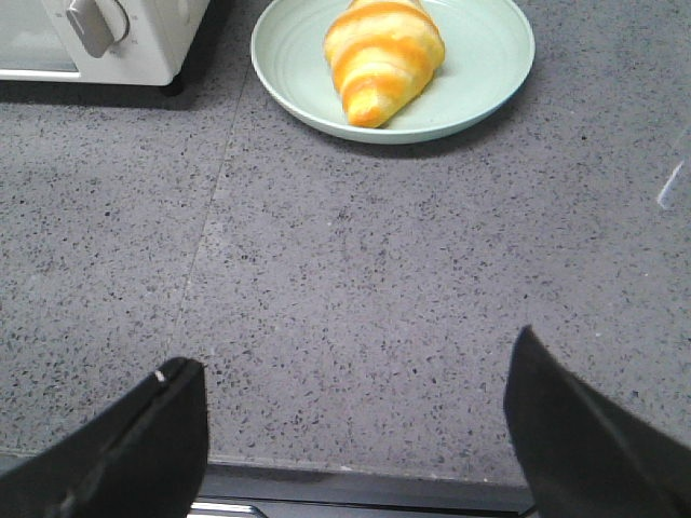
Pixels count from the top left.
Compared with the jaws, the pale green plate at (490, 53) is off to the right.
Centering the tool tip on the bread calls for a sideways translation of 0.020 metres right.
Depth-wise, along the approach, the bread lies in front of the fingers by 0.265 metres.
